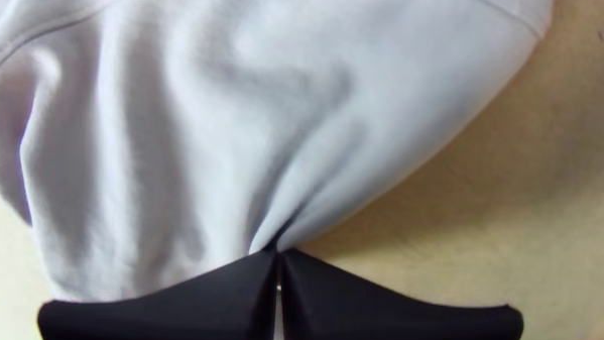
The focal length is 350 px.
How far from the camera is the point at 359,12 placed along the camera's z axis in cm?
7.9

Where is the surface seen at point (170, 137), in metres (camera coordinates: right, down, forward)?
(-0.038, -0.009, 0.096)

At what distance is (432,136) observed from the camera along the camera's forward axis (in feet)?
0.292

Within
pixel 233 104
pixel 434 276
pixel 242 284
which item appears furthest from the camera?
pixel 434 276

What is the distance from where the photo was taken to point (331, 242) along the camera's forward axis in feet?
0.361

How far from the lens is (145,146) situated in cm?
9.5

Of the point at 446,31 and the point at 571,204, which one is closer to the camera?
the point at 446,31

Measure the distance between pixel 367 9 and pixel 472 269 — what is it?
9.4 centimetres

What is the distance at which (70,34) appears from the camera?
0.284 ft

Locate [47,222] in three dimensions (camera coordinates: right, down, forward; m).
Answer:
(-0.094, 0.020, 0.103)

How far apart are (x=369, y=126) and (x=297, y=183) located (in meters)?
0.024

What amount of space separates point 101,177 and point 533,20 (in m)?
0.142

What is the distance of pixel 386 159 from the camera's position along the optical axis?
9.0cm

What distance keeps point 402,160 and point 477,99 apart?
2.8 cm

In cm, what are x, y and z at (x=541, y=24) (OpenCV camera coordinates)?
(7.0, -4.1, 7.6)

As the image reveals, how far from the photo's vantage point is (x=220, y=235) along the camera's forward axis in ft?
0.339

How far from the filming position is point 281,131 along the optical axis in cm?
9.0

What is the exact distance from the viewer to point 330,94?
0.284 ft

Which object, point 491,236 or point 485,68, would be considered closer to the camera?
point 485,68

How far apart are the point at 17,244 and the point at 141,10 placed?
137 millimetres

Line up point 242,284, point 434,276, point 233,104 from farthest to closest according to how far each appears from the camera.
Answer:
point 434,276 > point 233,104 > point 242,284

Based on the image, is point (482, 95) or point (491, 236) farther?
point (491, 236)
